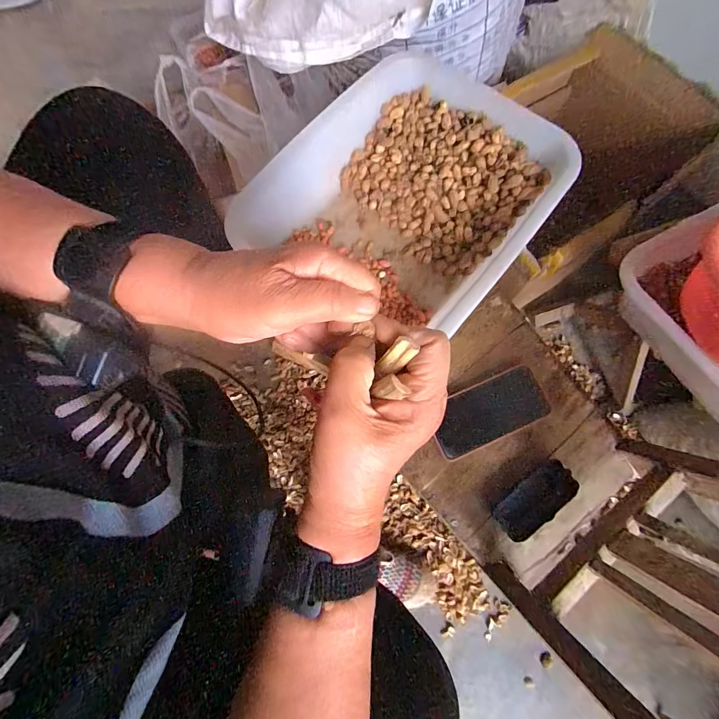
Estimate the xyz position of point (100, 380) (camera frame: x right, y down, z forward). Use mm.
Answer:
(-156, 13, 216)

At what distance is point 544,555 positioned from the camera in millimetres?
463

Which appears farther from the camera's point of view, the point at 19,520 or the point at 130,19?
the point at 130,19

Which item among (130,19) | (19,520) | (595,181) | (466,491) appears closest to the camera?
(19,520)

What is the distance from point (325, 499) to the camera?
20.5 centimetres

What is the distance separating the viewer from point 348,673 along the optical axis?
202 mm

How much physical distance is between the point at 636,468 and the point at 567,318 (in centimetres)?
44.9

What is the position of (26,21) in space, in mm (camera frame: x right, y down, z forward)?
(-1103, -1121, 1187)

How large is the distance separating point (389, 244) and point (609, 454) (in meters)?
0.424

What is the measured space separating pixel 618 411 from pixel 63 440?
92.9 cm

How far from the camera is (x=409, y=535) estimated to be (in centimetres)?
72.0

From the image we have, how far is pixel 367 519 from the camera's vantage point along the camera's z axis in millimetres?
212

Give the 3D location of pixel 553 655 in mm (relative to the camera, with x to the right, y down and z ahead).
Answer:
(377, 575, 697)

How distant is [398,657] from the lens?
34.4cm

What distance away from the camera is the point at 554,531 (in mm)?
473

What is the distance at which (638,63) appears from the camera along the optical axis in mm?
655

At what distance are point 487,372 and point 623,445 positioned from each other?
0.657 ft

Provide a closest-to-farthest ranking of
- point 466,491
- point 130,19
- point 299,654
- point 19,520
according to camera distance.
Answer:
point 19,520 → point 299,654 → point 466,491 → point 130,19

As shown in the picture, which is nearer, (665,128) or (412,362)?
(412,362)

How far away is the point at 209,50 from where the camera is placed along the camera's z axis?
0.905 metres

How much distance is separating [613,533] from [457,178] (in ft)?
1.547

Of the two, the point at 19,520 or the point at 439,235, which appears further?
the point at 439,235

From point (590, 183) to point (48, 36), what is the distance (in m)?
1.790
